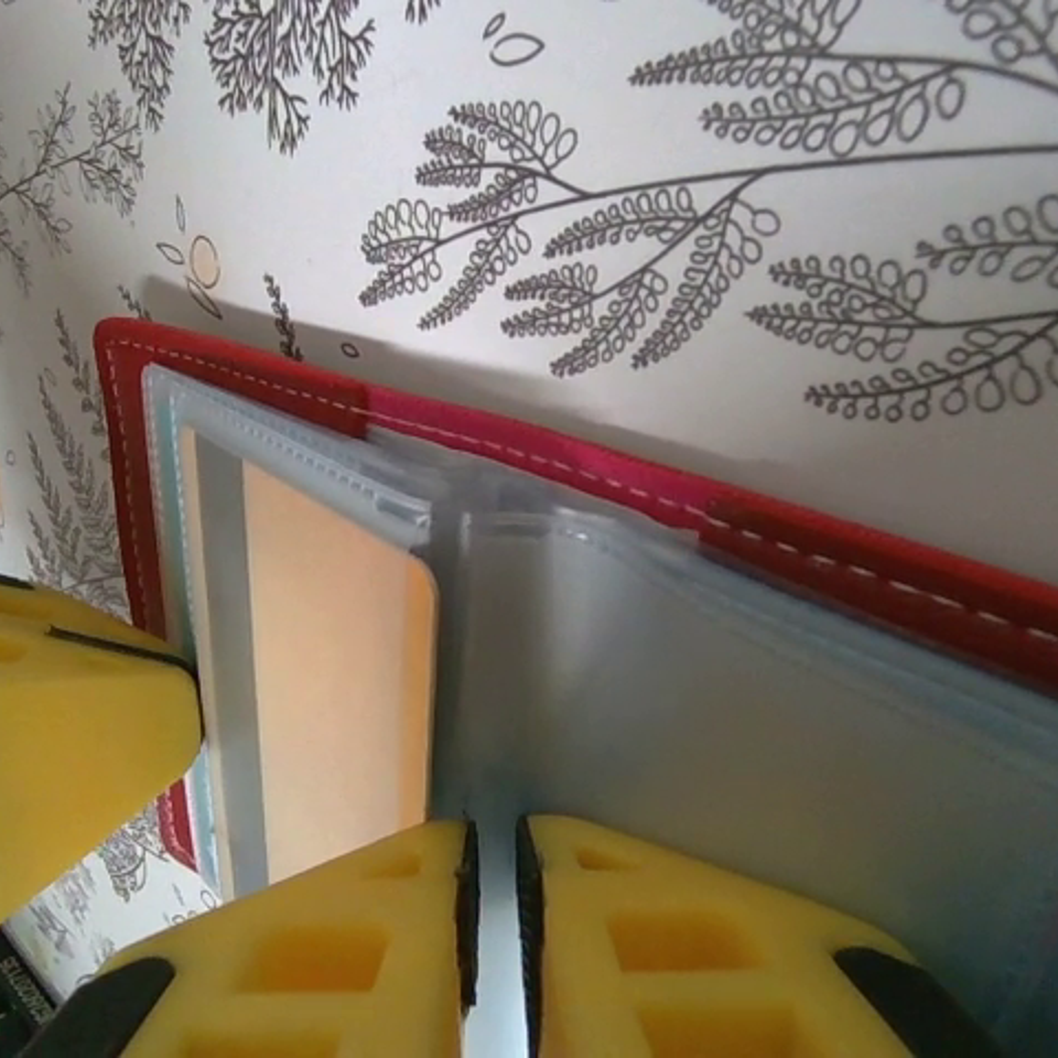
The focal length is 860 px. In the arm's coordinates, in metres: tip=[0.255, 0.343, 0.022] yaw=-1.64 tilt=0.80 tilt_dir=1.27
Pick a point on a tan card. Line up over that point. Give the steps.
Tan card: at (340, 662)
Spot straight below the gripper: (503, 854)
Error right in the image ≈ -0.021 m
Error up in the image ≈ 0.019 m
Image right, in the arm's axes = (cos(yaw), sin(yaw)) = (cos(-1.64), sin(-1.64)) = (-0.069, -0.998)
Image up, in the arm's axes = (-sin(yaw), cos(yaw)) = (0.998, -0.069)
Move = error right × image right + error up × image up = -0.021 × (-0.069, -0.998) + 0.019 × (0.998, -0.069) = (0.020, 0.020) m
Target = tip + move = (0.255, 0.343) + (0.020, 0.020) = (0.275, 0.363) m
Distance to move = √(0.020² + 0.020²) = 0.028 m
Lined up to begin with (within 0.02 m)? 0.028 ≥ 0.02, so no
